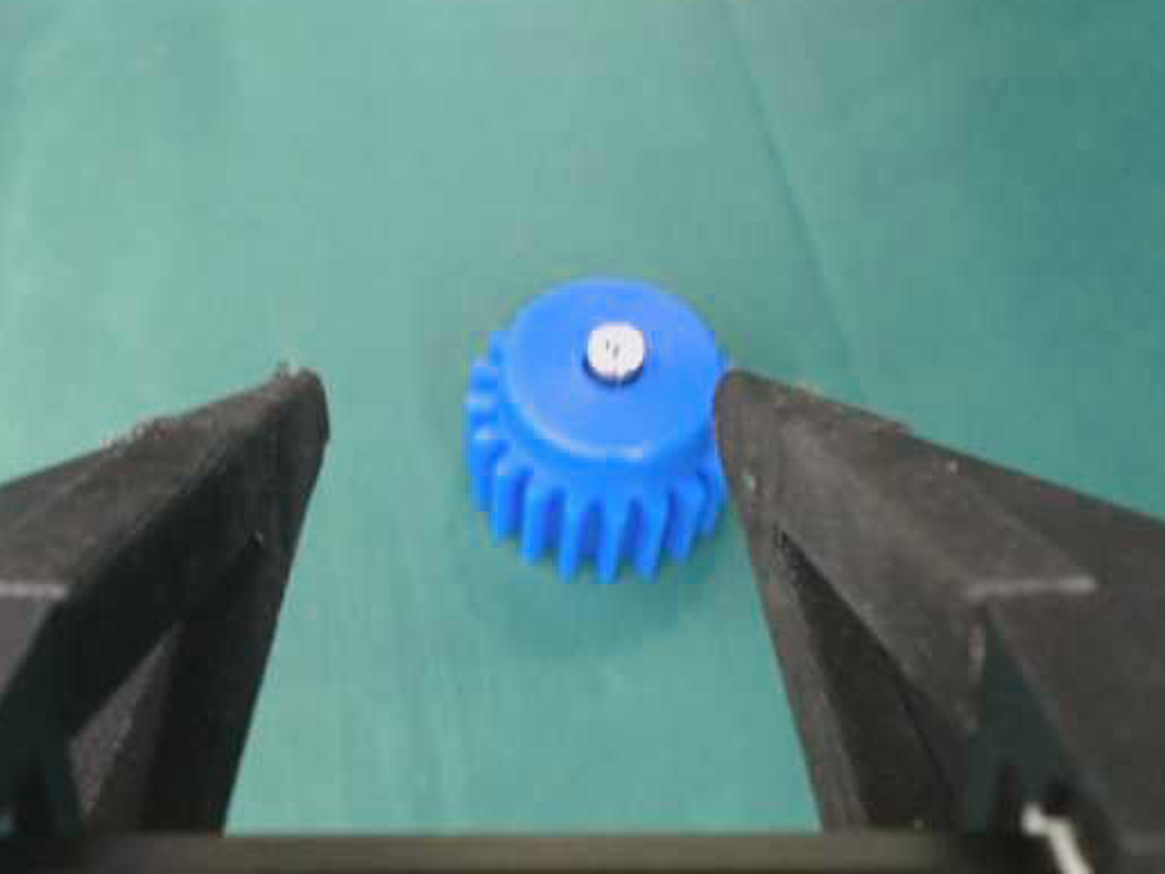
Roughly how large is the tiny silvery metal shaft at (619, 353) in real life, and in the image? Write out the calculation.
True size ~ 1.3 cm
Endpoints: (587, 353), (645, 353)
Apparent size = 645 - 587 = 58 px
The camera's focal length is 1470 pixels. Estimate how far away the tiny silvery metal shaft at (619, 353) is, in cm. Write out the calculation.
Distance = focal length * true size / apparent size = 1470 * 1.3 / 58 = 32.9 cm
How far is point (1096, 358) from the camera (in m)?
0.386
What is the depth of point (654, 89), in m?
0.437
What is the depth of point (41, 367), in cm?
37.1
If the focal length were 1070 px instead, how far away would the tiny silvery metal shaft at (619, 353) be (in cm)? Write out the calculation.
Distance = focal length * true size / apparent size = 1070 * 1.3 / 58 = 24.0 cm
